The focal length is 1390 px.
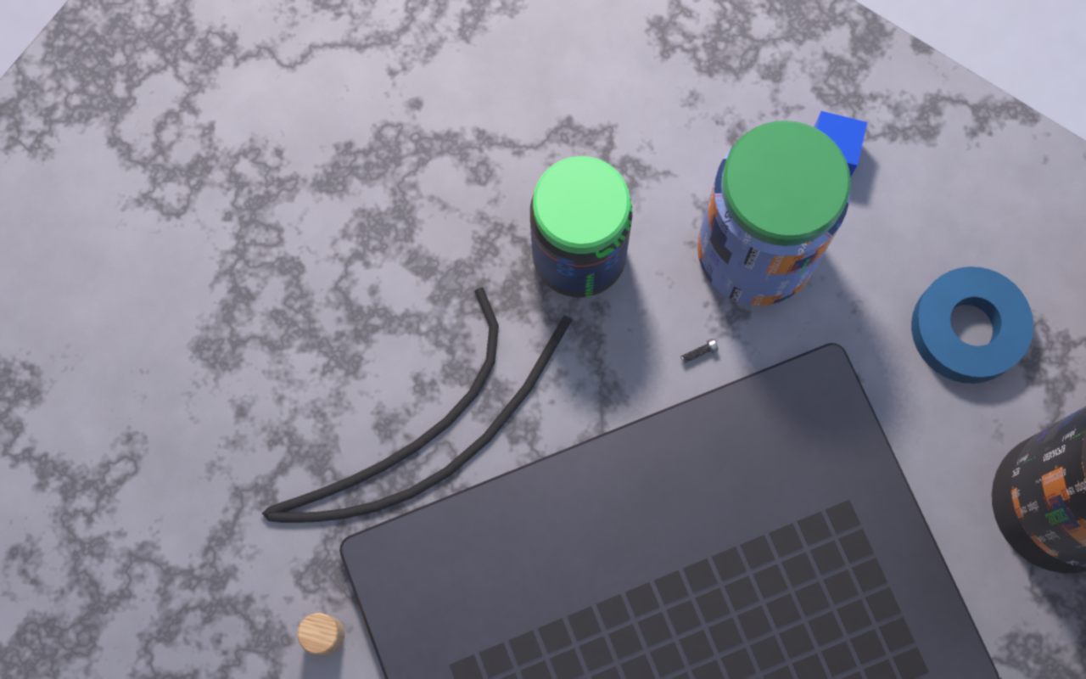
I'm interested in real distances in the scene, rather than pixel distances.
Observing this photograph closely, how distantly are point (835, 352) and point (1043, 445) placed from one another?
14.3cm

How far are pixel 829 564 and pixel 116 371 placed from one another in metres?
0.46

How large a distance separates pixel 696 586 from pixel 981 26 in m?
1.04

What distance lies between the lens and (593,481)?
2.817ft

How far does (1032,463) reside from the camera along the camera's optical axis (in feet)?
2.60

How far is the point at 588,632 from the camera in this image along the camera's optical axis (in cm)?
83.5

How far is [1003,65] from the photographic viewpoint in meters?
1.63

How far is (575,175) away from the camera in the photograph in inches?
31.99

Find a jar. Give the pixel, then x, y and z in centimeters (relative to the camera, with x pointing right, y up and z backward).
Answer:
[580, 226], at (2.2, 6.5, -80.5)

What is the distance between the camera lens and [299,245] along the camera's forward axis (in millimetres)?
912

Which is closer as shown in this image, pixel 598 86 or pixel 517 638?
pixel 517 638

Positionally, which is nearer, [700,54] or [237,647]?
[237,647]

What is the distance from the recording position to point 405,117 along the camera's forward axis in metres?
0.93

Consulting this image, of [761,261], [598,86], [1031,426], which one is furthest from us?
[598,86]

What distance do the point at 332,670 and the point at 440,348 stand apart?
0.691ft

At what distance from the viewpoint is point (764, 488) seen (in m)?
0.86

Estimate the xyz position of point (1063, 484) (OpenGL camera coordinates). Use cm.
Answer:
(27.8, -7.7, -74.2)

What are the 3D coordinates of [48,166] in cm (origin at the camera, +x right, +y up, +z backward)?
(-33.0, 11.5, -92.8)
